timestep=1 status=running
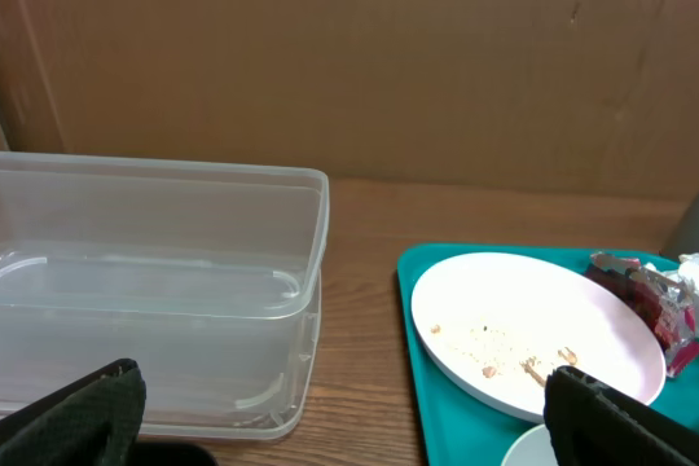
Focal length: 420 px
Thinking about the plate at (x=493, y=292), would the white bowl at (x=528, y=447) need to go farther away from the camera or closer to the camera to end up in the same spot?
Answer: farther
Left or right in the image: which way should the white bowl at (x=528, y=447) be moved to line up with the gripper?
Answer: left
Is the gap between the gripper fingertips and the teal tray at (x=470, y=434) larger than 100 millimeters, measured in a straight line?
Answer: yep
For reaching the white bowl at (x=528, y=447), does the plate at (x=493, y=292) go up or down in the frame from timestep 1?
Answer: down
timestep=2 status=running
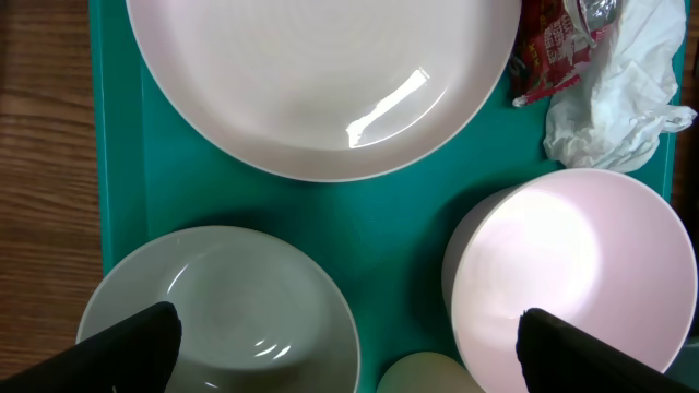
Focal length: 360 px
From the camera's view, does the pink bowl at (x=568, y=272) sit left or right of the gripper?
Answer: right
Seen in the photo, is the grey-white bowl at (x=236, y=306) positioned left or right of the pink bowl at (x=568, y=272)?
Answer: left
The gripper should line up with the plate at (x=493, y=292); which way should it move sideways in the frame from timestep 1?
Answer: right
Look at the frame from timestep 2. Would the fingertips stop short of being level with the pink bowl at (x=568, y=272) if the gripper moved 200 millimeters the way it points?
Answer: nope
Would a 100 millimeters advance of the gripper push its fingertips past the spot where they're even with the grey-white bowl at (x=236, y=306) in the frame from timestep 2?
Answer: yep
